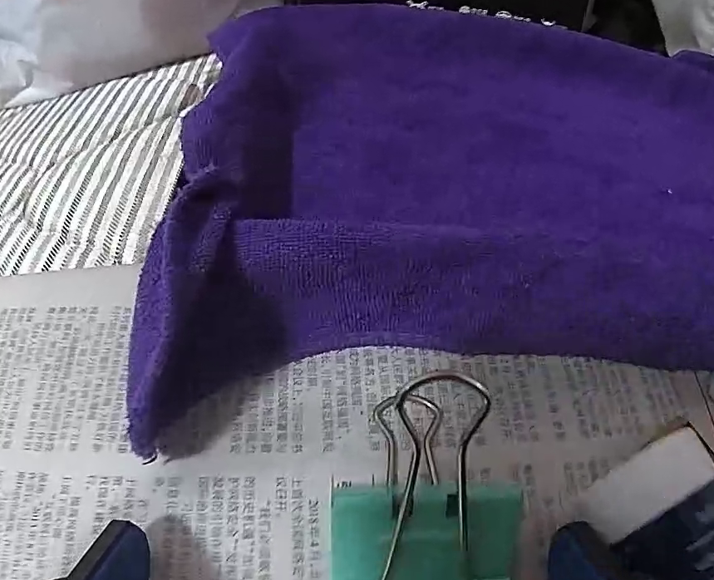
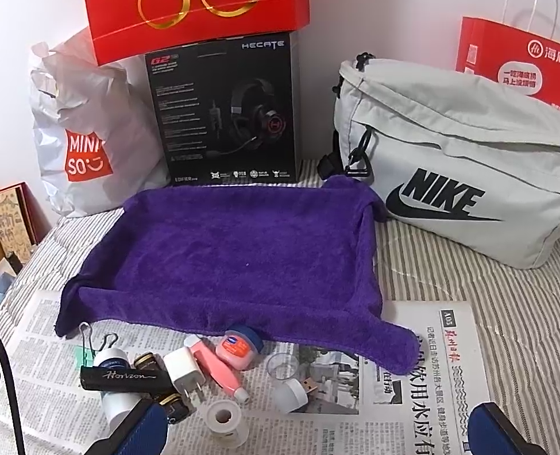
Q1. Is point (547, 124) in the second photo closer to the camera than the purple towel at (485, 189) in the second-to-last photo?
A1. No.

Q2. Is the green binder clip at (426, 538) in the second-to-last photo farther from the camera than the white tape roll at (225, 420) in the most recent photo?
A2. No.

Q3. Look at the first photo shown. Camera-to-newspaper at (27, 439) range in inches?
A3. 4.7

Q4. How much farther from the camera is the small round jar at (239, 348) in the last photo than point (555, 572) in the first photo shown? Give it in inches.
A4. 7.7

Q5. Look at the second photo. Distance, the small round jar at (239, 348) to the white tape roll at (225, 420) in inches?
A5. 2.7

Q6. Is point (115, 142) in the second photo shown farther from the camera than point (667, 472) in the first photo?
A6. Yes.

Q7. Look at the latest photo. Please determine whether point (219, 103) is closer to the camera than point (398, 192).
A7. No.

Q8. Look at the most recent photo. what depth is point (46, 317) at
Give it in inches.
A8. 14.4

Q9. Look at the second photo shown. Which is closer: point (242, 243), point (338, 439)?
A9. point (338, 439)

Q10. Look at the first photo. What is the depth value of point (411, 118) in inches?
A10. 9.0

